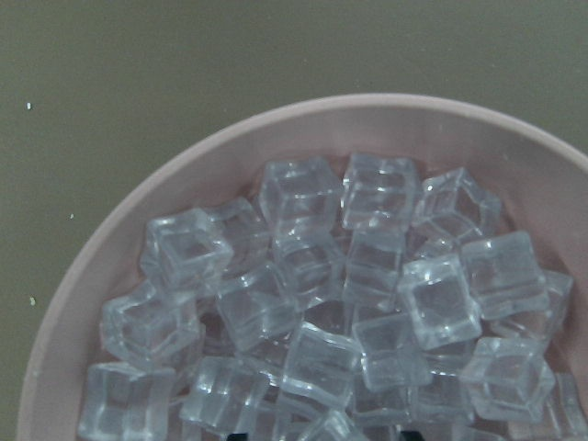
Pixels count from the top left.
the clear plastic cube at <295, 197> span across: 3.0 centimeters
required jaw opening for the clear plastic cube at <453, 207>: 2.7 centimeters
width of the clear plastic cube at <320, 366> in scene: 2.5 centimeters
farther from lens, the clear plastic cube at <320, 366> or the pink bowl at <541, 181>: the clear plastic cube
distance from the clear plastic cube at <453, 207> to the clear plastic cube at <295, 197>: 5.5 centimeters
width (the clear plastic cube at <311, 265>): 2.3 centimeters
